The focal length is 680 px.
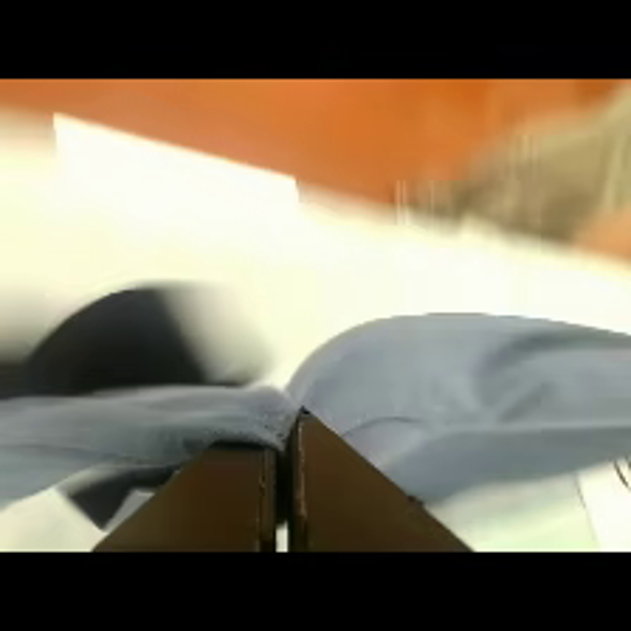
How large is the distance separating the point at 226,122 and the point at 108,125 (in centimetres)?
11.3

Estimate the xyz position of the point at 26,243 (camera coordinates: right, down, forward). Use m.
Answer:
(-0.215, -0.067, 0.544)

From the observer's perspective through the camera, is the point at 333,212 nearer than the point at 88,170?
No

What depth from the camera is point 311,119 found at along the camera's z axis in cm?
68.5

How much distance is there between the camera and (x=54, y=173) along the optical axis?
56.7 centimetres

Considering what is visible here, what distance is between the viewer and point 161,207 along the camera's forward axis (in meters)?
0.634

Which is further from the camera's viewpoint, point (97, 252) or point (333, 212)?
point (333, 212)

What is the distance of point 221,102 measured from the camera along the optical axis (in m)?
0.636

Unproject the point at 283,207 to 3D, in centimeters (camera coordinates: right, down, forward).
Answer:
(-1.2, -13.0, 73.4)

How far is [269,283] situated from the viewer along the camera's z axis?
70.9 centimetres

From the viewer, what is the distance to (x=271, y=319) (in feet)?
2.263

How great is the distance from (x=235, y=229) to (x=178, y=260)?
0.257ft

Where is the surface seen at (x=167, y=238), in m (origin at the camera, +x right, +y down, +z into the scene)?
(-0.118, -0.083, 0.634)

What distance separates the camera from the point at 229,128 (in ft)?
2.165

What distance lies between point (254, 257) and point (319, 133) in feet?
0.474

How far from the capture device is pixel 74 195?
57.8 centimetres

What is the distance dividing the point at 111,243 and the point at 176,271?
0.223ft

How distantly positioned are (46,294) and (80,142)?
0.140m

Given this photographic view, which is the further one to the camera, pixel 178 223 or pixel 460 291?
pixel 460 291

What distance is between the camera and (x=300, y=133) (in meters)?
0.691

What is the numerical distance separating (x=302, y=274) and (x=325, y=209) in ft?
0.285
